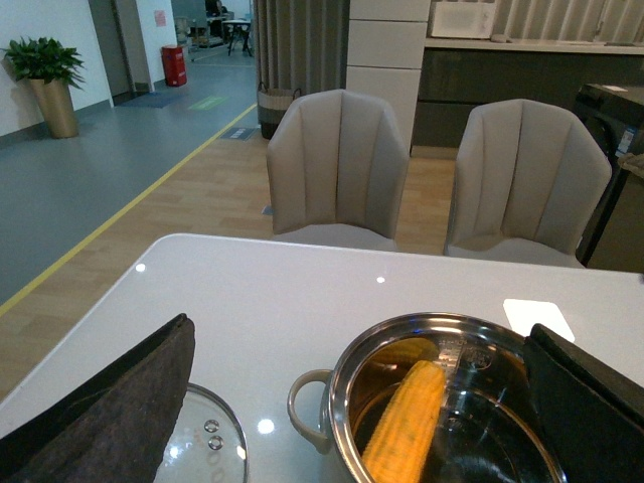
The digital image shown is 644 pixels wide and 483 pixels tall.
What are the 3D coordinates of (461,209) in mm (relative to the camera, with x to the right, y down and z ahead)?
(468, -128, 1343)

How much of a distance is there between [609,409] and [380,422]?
1.027 feet

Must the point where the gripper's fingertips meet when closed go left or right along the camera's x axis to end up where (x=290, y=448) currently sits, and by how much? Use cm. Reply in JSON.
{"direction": "left", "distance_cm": 4.4}

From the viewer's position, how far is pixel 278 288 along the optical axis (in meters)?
0.721

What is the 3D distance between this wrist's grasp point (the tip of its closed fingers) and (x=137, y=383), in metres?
0.051

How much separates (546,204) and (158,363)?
1.459m

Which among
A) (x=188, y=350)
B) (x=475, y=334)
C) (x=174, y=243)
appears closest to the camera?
(x=188, y=350)

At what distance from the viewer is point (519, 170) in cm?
128.4

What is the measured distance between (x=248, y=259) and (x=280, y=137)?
2.132ft

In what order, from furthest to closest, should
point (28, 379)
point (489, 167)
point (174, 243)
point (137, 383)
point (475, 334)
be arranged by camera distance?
point (489, 167), point (174, 243), point (28, 379), point (475, 334), point (137, 383)

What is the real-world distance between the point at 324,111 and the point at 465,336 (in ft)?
3.561

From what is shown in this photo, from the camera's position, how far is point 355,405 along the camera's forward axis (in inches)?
15.13

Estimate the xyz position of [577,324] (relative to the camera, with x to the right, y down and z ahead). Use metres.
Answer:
(0.411, 0.123, 0.641)

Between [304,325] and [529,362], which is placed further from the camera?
[304,325]

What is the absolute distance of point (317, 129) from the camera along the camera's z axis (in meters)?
1.360

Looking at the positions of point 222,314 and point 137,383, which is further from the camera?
point 222,314

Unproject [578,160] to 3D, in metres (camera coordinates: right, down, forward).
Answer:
(0.762, -0.261, 1.184)

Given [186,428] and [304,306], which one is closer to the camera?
[186,428]

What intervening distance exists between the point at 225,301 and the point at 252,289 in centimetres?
5.2

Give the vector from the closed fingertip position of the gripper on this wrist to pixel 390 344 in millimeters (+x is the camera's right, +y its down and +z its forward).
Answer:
(61, 76, 306)

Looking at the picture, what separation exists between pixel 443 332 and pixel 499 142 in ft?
3.379

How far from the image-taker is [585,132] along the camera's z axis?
3.805 feet

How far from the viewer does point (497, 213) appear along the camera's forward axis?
1.378 meters

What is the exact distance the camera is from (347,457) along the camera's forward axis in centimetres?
29.8

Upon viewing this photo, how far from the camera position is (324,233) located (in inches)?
58.69

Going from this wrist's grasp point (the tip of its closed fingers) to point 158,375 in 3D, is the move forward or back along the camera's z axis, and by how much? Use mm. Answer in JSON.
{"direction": "back", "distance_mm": 21}

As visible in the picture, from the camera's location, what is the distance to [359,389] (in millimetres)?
389
